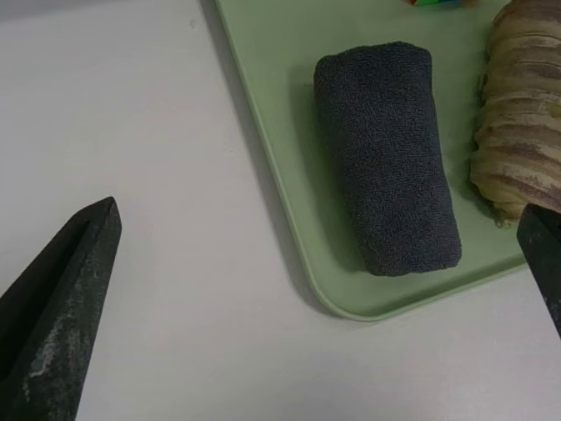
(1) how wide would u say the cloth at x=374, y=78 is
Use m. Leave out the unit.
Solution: 0.056
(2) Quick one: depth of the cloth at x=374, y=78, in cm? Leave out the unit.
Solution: 28.9
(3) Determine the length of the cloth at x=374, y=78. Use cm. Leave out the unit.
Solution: 12.4
